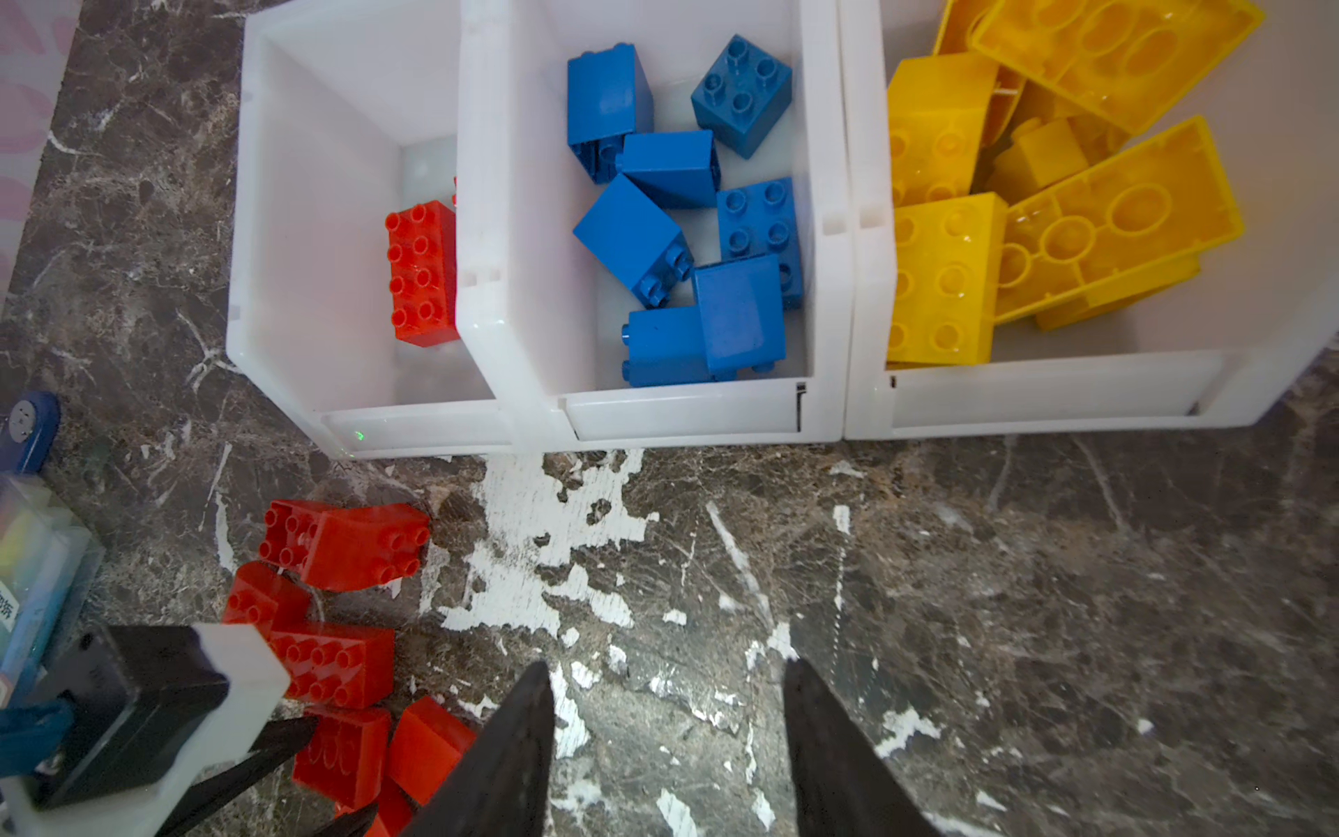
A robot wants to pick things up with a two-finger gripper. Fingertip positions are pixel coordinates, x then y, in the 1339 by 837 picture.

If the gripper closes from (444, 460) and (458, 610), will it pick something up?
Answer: No

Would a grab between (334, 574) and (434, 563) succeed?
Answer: Yes

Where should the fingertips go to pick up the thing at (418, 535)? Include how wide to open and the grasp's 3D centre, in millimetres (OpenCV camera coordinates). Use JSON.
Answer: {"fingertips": [[361, 625], [400, 464]], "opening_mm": 78, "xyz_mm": [-142, 59, 237]}

